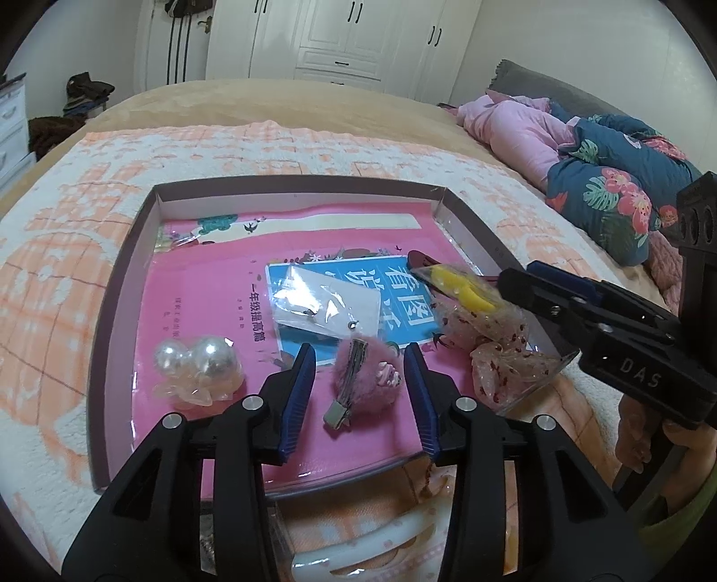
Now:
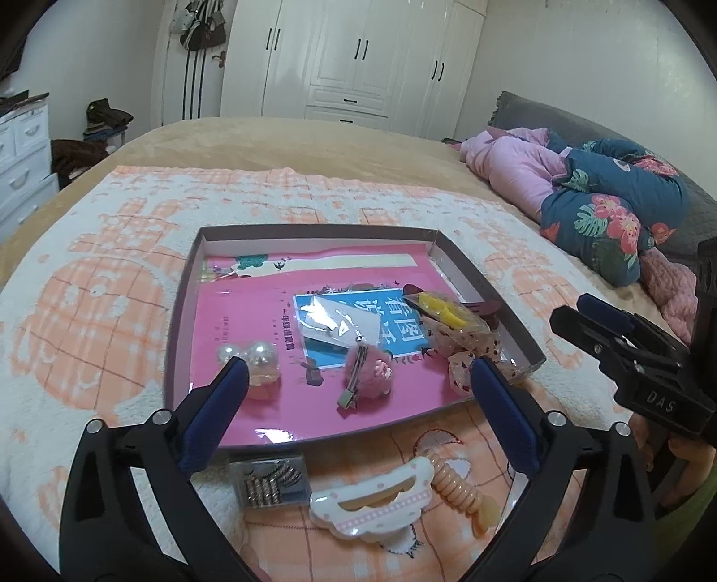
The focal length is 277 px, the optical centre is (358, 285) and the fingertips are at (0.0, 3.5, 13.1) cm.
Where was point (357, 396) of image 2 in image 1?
[351, 411]
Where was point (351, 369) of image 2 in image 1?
[343, 371]
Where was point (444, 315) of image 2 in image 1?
[465, 296]
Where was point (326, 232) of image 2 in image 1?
[309, 185]
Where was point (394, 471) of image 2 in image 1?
[405, 519]
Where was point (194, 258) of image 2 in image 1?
[144, 223]
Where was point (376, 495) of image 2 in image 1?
[380, 556]
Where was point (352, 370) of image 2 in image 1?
[345, 374]
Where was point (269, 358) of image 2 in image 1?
[223, 363]
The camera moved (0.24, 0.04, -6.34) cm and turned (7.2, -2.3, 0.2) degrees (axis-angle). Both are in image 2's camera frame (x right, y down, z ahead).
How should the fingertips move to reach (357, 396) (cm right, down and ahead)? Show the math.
Same point in image 1: (351, 411)
Lens distortion: small
With the camera's turn undone = (351, 411) rotated by (-7.2, 2.3, -0.2) degrees = (363, 456)
Parallax in y = 456 - 396 = 60 px
Pixels from centre = 456 - 285 = 171 px
Depth = (focal length · move down - pixels from centre · move ahead) / parallax = (277 · 0.04 - 171 · (-6.34)) / 60 = (11.08 - (-1084.14)) / 60 = 1095.22 / 60 = 18.3 cm
Right of the camera ≈ -0.1 cm
Down from the camera ≈ 7.8 cm
Offset = (right, down, depth) - fingertips = (-0.1, 7.8, 18.3) - (0.0, 3.5, 13.1) = (-0.1, 4.3, 5.2) cm
If I closed now, would that point be between the fingertips? no
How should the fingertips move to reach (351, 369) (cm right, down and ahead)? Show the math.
Same point in image 1: (343, 371)
Lens distortion: small
With the camera's turn undone = (343, 371) rotated by (-7.2, 2.3, -0.2) degrees = (354, 411)
Parallax in y = 411 - 369 = 42 px
Pixels from centre = 411 - 285 = 126 px
Depth = (focal length · move down - pixels from centre · move ahead) / parallax = (277 · 0.04 - 126 · (-6.34)) / 42 = (11.08 - (-798.84)) / 42 = 809.92 / 42 = 19.3 cm
Right of the camera = (x - centre x) · depth / focal length = (351 - 358) · 19.3 / 277 = -0.5 cm
Down from the camera = (y - centre y) · depth / focal length = (369 - 285) · 19.3 / 277 = 5.9 cm
Offset = (right, down, depth) - fingertips = (-0.5, 5.9, 19.3) - (0.0, 3.5, 13.1) = (-0.5, 2.4, 6.2) cm
If I closed now, would that point be between the fingertips? no
